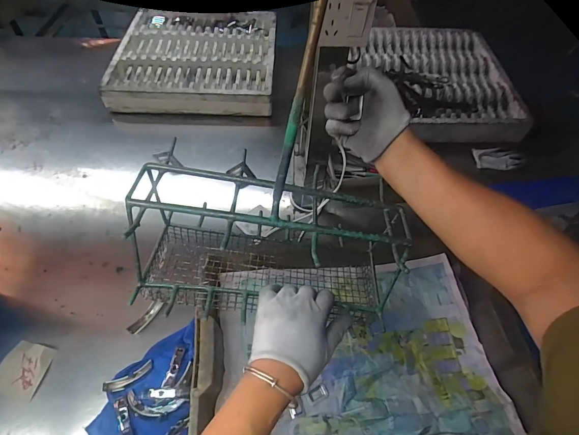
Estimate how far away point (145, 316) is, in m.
0.730
